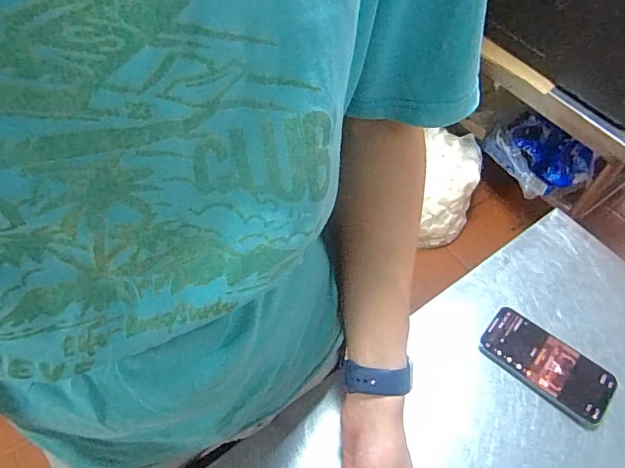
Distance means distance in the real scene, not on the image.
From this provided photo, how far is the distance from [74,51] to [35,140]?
0.04m

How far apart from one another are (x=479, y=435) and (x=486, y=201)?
1.28 metres

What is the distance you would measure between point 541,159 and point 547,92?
0.921 feet

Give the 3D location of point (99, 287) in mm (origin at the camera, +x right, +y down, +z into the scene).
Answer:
(-104, 26, 226)

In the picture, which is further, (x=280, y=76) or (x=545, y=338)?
(x=545, y=338)

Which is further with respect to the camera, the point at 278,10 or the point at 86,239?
the point at 86,239

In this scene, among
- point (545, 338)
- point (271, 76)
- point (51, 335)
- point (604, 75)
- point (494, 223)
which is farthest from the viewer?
point (494, 223)

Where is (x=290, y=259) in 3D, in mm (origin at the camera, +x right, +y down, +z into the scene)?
(-12, 13, 246)

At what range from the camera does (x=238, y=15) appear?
16.6 cm

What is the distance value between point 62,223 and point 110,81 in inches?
2.57

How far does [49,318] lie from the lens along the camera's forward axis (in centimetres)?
22.2

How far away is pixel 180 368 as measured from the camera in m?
0.30

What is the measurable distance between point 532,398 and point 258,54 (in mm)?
493

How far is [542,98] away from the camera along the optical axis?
1235 millimetres

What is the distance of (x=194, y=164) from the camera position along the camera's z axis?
7.89 inches

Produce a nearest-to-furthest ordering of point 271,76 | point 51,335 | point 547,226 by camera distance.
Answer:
point 271,76, point 51,335, point 547,226

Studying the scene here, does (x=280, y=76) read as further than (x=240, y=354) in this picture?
No

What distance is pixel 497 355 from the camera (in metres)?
0.52

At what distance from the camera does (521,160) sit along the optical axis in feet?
4.70

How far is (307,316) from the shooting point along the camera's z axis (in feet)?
1.20

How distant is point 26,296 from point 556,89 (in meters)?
1.29

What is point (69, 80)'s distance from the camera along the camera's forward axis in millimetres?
162

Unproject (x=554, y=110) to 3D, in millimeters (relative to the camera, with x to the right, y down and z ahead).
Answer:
(667, -341, 1227)
